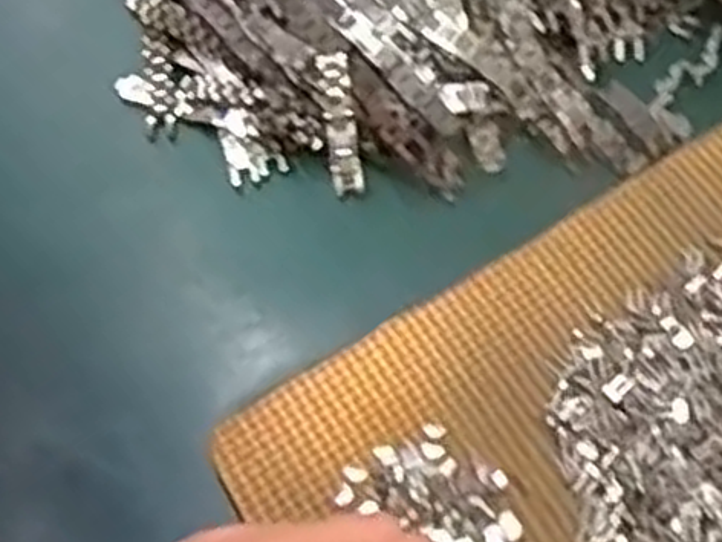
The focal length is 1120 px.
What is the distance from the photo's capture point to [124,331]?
0.398 metres

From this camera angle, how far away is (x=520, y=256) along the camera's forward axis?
395 millimetres

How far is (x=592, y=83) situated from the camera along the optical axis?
0.434 m

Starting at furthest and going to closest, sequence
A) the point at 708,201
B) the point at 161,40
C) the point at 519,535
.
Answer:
the point at 161,40, the point at 708,201, the point at 519,535

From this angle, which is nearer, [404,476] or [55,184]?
[404,476]

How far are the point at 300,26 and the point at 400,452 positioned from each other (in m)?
0.163

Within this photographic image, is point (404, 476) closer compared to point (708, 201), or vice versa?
point (404, 476)

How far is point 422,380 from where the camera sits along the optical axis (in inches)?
14.85

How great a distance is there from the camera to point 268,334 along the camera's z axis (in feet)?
1.315

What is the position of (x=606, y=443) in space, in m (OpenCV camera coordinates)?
(0.078, 0.054, 0.359)

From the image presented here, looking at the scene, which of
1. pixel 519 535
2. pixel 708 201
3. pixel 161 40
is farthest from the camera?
pixel 161 40

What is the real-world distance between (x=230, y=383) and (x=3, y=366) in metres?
0.079

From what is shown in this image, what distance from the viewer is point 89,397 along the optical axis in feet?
1.281

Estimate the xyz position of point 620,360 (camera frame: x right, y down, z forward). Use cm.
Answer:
(8.5, 2.9, 36.9)

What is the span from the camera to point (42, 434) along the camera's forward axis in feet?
1.268

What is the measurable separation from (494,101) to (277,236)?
0.096 meters

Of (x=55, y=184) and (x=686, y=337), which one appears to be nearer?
(x=686, y=337)

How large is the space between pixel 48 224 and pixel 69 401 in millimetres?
71

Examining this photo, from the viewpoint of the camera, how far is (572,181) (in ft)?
1.396

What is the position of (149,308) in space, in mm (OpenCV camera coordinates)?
(-74, 12, 400)

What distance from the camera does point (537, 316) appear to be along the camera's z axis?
38.4 centimetres

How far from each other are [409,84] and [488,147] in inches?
1.62
